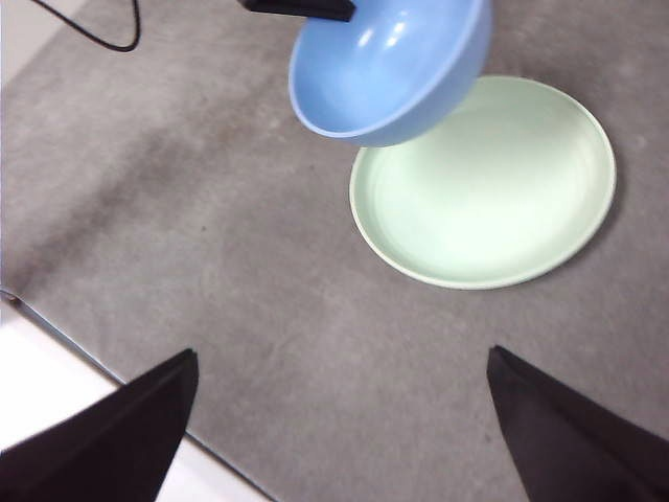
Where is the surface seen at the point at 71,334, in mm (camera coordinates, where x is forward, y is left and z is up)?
(454, 260, -81)

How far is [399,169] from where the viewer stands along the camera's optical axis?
419 mm

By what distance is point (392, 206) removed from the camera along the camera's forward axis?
0.41 meters

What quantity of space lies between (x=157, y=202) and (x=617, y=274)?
0.43 metres

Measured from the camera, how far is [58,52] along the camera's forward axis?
704mm

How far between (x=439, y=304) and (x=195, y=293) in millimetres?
221

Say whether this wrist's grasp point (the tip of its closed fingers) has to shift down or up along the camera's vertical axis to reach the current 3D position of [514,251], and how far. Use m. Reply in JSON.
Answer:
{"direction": "up", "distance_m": 0.028}

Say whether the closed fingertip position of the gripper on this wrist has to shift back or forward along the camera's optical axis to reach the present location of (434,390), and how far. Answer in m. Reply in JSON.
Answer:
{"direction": "forward", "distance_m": 0.210}

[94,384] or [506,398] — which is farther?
[94,384]

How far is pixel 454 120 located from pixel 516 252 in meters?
0.14

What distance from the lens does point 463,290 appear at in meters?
0.36

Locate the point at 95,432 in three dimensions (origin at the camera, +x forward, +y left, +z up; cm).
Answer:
(8.2, 4.3, -3.2)

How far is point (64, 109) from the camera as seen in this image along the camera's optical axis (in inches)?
24.79

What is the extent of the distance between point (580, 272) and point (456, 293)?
3.47 inches

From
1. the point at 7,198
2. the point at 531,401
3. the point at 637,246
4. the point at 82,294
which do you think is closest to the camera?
the point at 531,401

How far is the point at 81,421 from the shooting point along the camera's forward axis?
8.6cm

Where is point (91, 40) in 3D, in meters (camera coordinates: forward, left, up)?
(0.691, 0.367, 0.306)

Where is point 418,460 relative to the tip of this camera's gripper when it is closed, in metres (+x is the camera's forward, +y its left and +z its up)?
(0.194, -0.050, -0.112)

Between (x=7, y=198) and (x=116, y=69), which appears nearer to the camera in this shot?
(x=7, y=198)

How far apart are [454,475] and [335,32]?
0.32m

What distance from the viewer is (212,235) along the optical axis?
0.46 meters

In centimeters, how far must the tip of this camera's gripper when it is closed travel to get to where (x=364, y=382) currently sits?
23.8

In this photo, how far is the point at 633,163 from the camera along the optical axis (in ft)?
1.20

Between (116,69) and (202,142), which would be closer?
(202,142)

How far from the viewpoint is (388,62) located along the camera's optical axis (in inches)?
13.69

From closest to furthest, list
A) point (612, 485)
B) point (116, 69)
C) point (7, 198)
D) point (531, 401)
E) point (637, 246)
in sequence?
1. point (612, 485)
2. point (531, 401)
3. point (637, 246)
4. point (7, 198)
5. point (116, 69)

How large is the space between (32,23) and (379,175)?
0.64m
